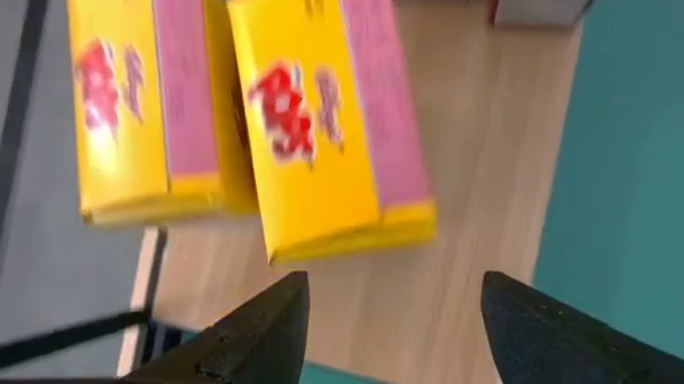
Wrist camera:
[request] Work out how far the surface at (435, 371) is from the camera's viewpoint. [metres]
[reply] 0.210 metres
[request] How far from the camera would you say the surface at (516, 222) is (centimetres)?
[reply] 20.8 centimetres
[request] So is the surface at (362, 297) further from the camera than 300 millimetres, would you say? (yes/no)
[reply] no
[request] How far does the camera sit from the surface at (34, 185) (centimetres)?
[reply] 124.1 centimetres
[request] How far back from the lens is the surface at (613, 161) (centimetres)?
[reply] 24.1 centimetres
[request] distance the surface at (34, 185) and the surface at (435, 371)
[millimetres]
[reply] 1380 millimetres
